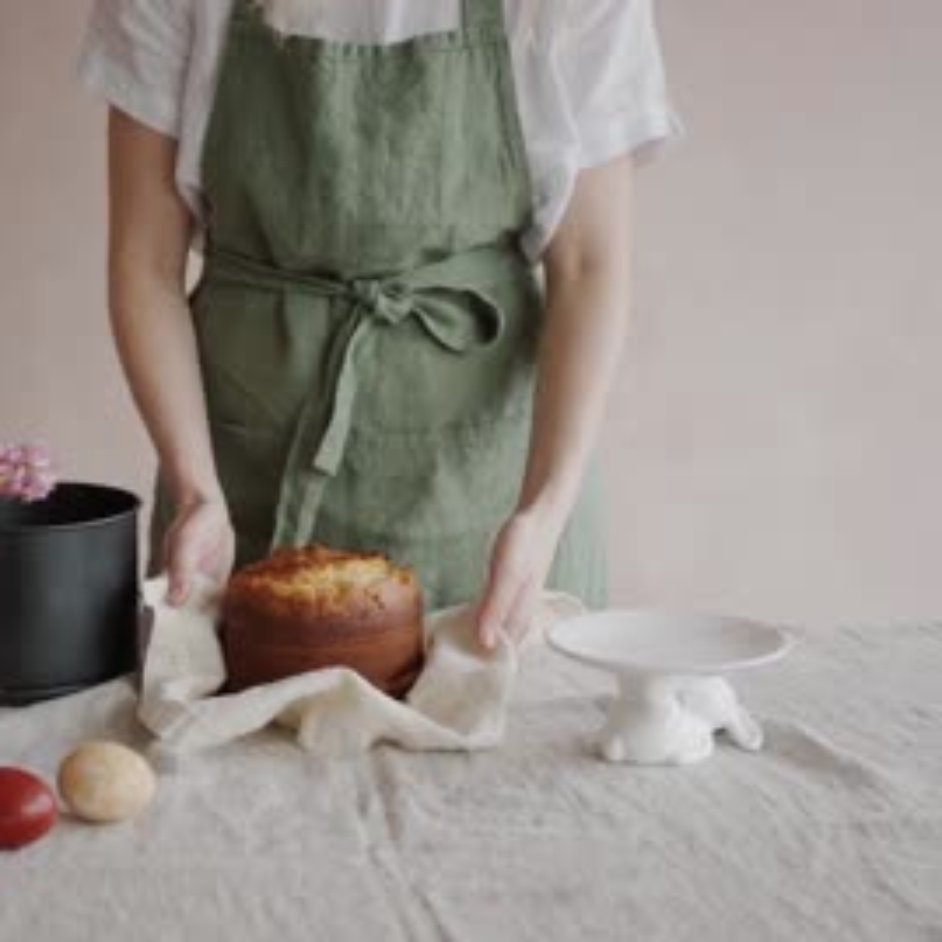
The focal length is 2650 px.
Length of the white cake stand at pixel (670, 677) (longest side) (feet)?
About 0.5 feet
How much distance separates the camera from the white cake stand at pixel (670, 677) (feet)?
About 5.6 feet
